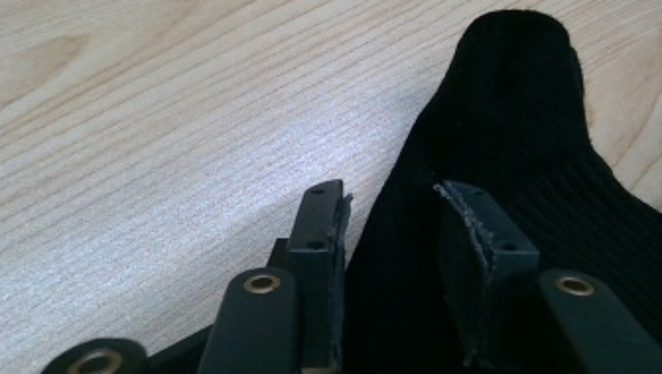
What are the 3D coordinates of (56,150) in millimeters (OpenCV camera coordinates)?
(-70, -9, 112)

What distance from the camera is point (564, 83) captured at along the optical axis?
124 millimetres

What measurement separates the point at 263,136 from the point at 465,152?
0.056 meters

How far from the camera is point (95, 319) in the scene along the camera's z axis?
0.098 metres

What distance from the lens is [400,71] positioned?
0.139m

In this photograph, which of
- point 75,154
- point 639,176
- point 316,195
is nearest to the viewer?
point 316,195

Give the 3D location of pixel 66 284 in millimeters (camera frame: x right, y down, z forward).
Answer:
(-60, 22, 100)

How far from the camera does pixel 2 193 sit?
0.106 m

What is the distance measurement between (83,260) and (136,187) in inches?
0.83

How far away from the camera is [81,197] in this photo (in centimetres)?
10.8

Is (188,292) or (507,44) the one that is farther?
(507,44)

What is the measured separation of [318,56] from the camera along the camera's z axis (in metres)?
0.137

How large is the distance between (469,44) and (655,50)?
0.305 feet

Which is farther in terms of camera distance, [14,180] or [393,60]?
[393,60]

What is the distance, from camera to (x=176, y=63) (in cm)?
12.8

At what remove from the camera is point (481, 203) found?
8.6 cm

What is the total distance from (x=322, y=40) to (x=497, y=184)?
0.073 metres

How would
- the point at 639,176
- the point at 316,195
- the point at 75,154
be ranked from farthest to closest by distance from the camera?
the point at 639,176
the point at 75,154
the point at 316,195

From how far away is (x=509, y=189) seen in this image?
0.351 ft

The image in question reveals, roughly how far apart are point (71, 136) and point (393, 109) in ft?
0.293

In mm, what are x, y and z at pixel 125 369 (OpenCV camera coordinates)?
(-26, 23, 56)

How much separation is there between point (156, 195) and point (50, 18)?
66mm

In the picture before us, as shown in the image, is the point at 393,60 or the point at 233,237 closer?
the point at 233,237
